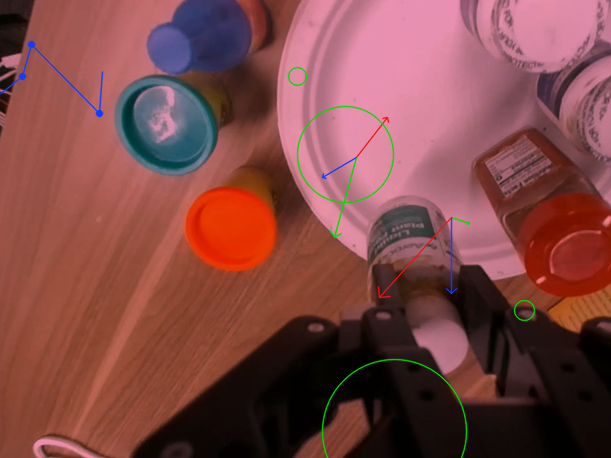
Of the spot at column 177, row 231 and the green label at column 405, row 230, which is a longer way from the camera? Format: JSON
{"result": "spot at column 177, row 231"}
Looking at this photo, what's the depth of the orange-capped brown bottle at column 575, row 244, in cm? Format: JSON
{"result_cm": 18.5}
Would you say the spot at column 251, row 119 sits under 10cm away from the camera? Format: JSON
{"result": false}
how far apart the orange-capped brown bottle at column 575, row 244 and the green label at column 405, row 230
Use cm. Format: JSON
{"result_cm": 7.0}
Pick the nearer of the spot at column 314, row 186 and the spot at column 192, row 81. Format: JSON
{"result": "spot at column 192, row 81"}
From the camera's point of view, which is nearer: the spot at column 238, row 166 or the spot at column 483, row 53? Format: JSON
{"result": "spot at column 483, row 53"}
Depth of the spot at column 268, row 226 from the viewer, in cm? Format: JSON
{"result_cm": 26.4}
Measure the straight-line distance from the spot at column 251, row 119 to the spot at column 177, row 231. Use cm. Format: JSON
{"result_cm": 10.1}
